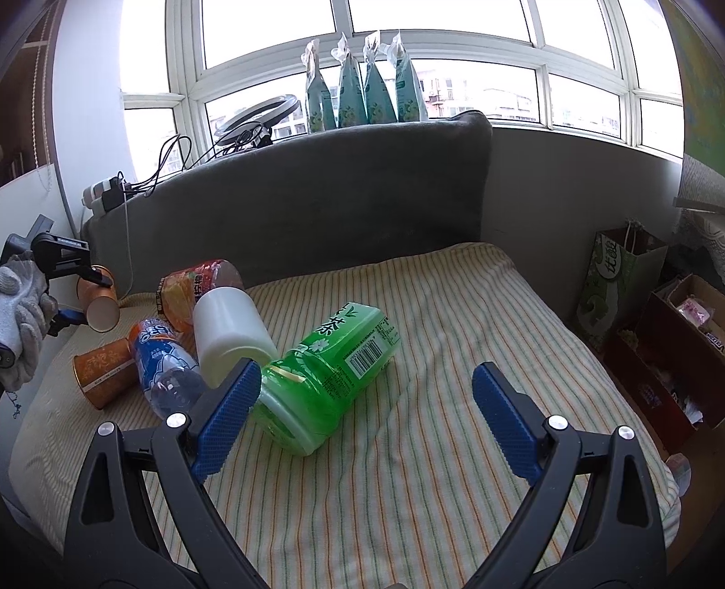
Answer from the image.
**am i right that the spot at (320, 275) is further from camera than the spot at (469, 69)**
No.

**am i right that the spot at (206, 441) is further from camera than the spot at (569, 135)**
No.

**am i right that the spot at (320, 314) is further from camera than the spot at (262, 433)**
Yes.

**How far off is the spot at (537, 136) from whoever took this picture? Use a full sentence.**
The spot at (537, 136) is at a depth of 33.7 centimeters.

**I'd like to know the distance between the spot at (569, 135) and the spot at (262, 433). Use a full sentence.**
The Euclidean distance from the spot at (569, 135) to the spot at (262, 433) measures 60.5 centimeters.

